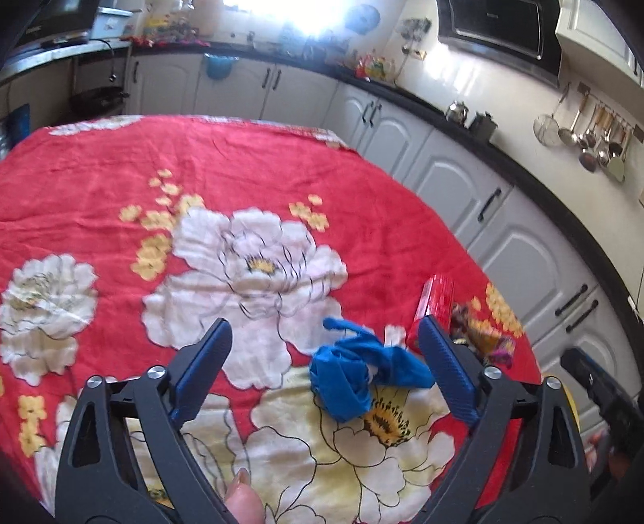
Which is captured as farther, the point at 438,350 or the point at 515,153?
the point at 515,153

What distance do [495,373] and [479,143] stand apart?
81.7 centimetres

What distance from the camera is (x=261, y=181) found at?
28.6cm

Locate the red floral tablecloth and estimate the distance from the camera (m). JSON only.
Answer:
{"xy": [121, 169], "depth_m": 0.212}

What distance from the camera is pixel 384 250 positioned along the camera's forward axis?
273 mm

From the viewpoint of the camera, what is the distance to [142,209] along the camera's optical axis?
18.4 cm

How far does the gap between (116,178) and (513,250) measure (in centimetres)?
89.2

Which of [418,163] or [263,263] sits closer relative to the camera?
[263,263]

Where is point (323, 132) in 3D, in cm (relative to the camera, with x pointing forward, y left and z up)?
(53.3, -0.4, 29.1)

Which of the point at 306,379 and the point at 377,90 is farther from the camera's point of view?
the point at 377,90

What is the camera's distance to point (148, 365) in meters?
0.107

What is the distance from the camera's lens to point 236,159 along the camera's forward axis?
311mm

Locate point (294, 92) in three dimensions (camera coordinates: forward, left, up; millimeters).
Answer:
(1248, 162, 984)

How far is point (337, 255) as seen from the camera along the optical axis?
0.780ft

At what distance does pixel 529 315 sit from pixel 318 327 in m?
0.718

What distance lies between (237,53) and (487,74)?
1433 mm

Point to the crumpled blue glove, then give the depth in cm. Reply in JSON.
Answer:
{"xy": [346, 381], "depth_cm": 12.4}

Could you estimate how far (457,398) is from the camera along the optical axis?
0.221ft

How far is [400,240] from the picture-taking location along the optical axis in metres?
0.303
